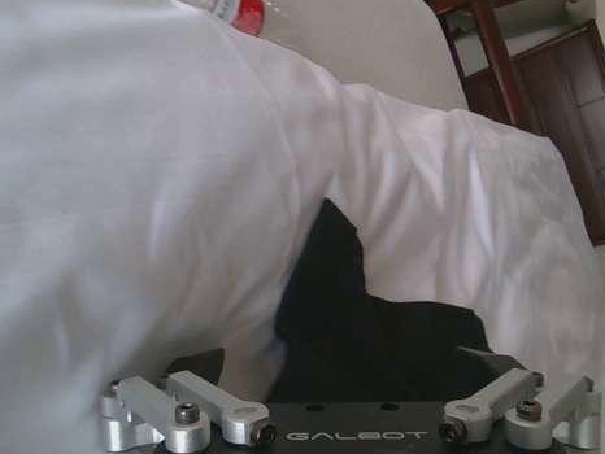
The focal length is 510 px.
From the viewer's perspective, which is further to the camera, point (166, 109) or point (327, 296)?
point (327, 296)

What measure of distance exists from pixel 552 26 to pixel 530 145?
7.121ft

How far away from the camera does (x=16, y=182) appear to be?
12.4 cm

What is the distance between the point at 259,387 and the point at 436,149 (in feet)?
1.029

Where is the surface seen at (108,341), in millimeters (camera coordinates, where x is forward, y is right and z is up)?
(138, -52, -31)

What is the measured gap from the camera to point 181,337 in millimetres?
165

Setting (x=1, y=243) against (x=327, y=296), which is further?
(x=327, y=296)

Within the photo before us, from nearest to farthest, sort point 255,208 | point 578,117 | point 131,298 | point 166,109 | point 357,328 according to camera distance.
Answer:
point 131,298 < point 166,109 < point 255,208 < point 357,328 < point 578,117

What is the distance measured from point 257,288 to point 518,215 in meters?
0.572

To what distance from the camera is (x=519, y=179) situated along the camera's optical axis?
2.781 feet

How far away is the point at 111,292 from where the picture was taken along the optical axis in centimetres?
13.9

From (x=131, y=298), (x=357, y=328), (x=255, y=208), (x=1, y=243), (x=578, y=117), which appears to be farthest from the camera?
(x=578, y=117)

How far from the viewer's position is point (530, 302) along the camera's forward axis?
575mm

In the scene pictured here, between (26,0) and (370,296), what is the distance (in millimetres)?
229

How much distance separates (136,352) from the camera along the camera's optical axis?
0.486 feet

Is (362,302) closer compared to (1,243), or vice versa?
(1,243)

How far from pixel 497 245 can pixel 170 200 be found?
449mm

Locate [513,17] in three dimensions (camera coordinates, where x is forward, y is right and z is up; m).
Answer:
(2.727, 1.126, 1.118)

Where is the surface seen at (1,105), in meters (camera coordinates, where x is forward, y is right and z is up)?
(0.128, -0.074, 0.030)

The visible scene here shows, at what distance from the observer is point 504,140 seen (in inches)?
35.54

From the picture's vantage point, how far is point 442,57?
4.594 feet

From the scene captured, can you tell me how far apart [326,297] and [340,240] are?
0.031 m

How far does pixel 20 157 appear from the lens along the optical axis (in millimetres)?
126
